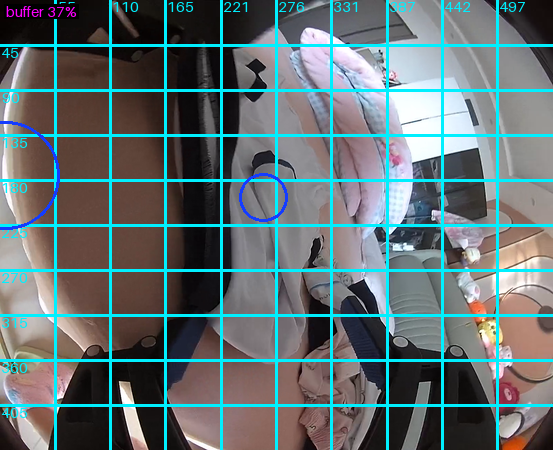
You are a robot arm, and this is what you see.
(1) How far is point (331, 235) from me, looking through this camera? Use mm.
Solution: 459 mm.
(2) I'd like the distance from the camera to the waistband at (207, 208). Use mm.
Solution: 108 mm.
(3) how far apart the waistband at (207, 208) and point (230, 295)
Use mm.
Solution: 47 mm.
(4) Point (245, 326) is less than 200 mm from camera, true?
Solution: Yes.
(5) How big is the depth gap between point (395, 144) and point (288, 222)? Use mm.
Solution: 509 mm.
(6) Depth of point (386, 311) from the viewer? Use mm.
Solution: 830 mm.
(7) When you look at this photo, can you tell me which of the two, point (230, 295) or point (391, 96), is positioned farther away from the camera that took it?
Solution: Point (391, 96).
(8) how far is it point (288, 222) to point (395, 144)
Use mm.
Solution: 783 mm.
